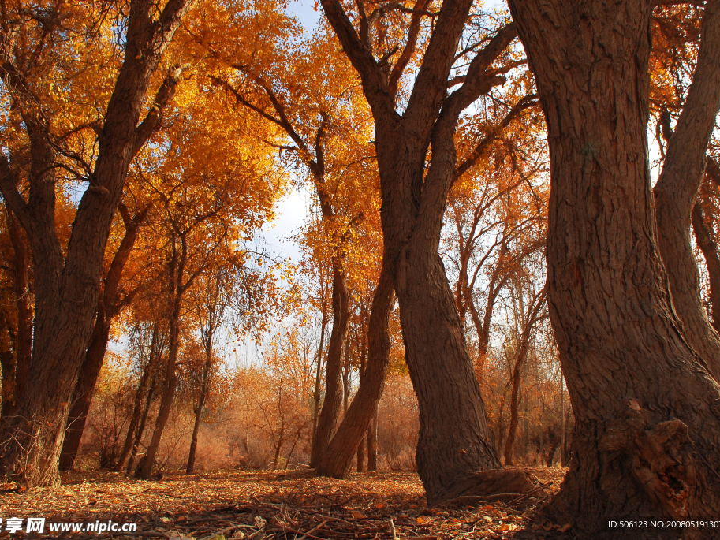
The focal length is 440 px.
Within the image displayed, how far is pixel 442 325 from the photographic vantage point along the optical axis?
13.2 ft

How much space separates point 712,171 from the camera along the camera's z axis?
7573 mm

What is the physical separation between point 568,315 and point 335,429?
7684 millimetres

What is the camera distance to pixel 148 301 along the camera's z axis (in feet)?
33.2

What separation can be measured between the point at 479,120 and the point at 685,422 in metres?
6.52

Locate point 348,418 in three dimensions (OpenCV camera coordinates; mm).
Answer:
(-196, 2580, 7600)

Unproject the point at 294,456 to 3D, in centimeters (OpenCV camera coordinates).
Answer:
(-377, 1081, 2560)

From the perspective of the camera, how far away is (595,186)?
2.50 m

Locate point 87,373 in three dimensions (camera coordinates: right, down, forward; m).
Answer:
(-6.15, 2.33, 10.11)

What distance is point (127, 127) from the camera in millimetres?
5940

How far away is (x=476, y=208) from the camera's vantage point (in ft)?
56.0

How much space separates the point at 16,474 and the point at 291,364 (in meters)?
16.7

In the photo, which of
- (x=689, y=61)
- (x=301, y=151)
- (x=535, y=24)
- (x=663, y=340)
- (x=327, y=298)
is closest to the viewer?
(x=663, y=340)

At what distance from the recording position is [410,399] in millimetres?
27363

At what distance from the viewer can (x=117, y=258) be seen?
34.5ft

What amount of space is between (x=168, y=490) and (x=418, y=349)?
341 centimetres

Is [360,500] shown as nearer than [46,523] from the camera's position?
No

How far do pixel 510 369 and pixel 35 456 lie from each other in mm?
16718

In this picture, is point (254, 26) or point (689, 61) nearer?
point (689, 61)

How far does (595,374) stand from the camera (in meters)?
2.37

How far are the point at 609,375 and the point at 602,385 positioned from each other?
0.07 meters

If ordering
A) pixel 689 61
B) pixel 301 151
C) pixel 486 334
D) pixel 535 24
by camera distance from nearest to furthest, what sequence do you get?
1. pixel 535 24
2. pixel 689 61
3. pixel 301 151
4. pixel 486 334

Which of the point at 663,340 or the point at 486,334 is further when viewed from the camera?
the point at 486,334
